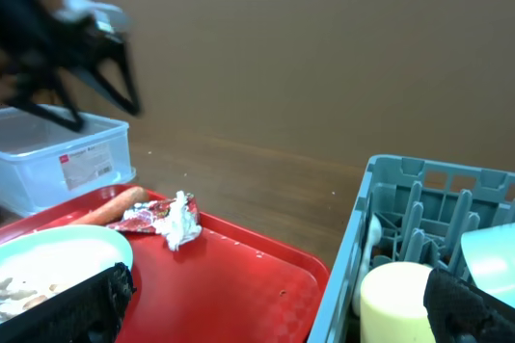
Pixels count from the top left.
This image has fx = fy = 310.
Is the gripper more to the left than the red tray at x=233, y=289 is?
No
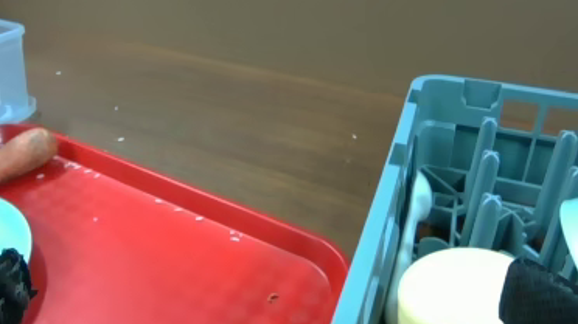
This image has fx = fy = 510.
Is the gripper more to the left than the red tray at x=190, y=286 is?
No
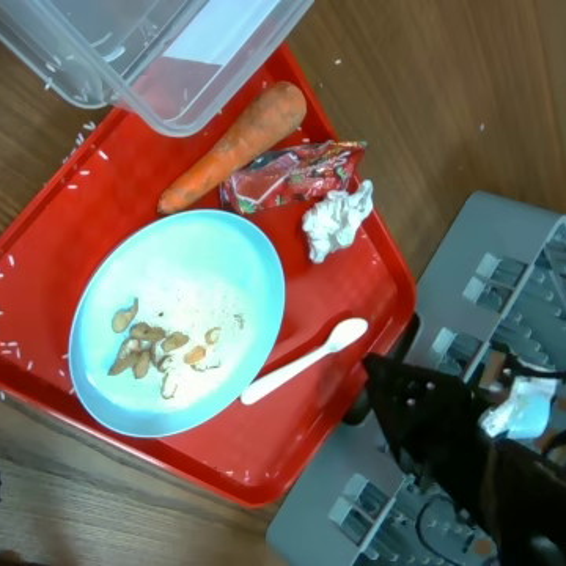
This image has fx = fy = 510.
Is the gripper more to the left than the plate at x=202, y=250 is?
No
